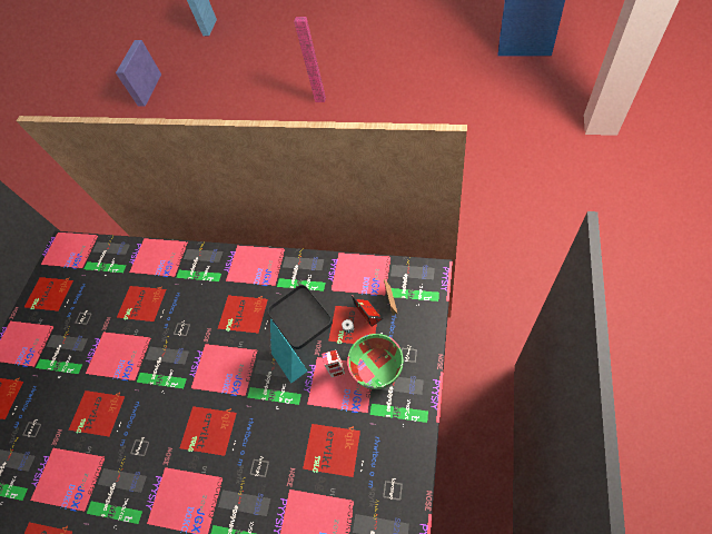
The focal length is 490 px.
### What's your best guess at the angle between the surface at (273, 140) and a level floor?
90 deg

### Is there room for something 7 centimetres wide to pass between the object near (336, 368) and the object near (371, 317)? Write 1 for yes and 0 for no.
1

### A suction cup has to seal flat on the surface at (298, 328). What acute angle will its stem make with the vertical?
0 deg

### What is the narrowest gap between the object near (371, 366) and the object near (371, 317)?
4 centimetres

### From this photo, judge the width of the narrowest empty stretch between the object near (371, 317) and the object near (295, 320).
7 centimetres

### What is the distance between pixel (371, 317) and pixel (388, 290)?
9 centimetres

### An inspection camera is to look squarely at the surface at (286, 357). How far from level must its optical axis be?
17 deg

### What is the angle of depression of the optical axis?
60 deg

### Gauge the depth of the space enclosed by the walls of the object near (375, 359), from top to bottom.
5 centimetres

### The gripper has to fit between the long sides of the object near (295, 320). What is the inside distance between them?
11 centimetres

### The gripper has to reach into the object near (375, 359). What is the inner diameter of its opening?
12 centimetres

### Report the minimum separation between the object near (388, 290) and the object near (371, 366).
7 centimetres

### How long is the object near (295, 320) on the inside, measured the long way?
14 centimetres

